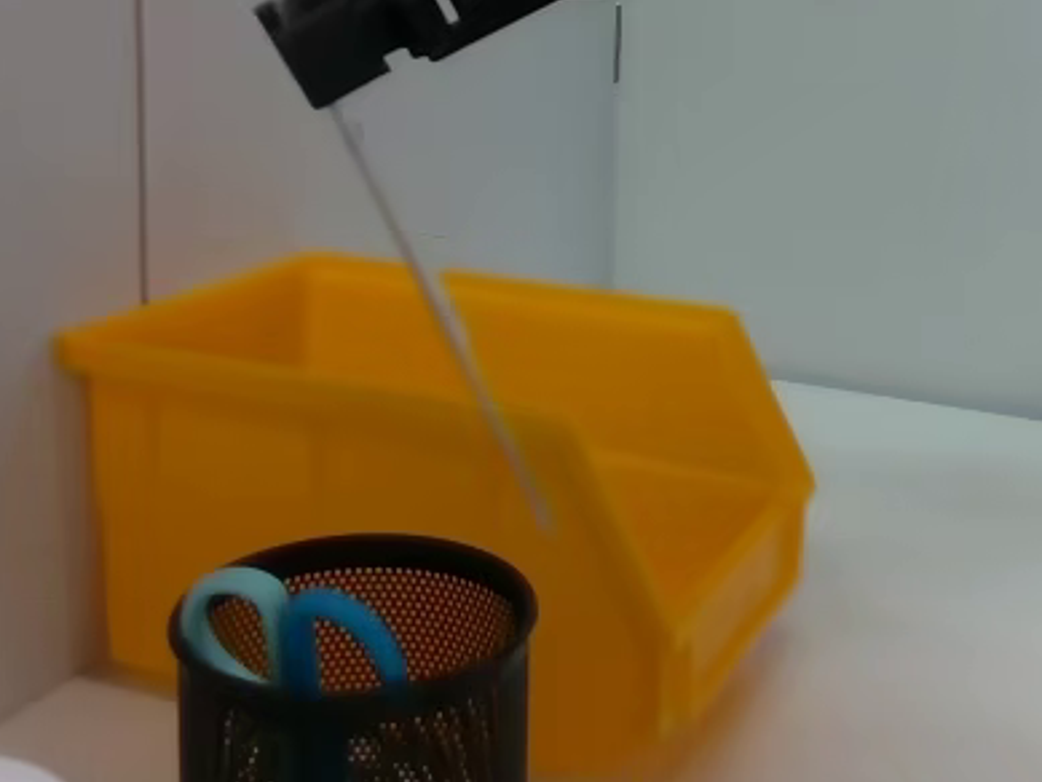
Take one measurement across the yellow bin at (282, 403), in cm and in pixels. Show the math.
Real size ≈ 23.9 cm
Opposite edges: (93, 469), (799, 565)
Apparent size = √((799 - 93)² + (565 - 469)²) = 712 px
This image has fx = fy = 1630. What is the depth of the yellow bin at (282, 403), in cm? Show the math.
Depth = focal length × real size / apparent size = 1630 × 23.9 / 712 = 54.7 cm
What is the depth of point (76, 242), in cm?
53.1
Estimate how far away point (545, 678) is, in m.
0.490
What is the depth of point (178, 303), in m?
0.569
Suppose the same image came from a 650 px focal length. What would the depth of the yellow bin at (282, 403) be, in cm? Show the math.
Depth = focal length × real size / apparent size = 650 × 23.9 / 712 = 21.8 cm
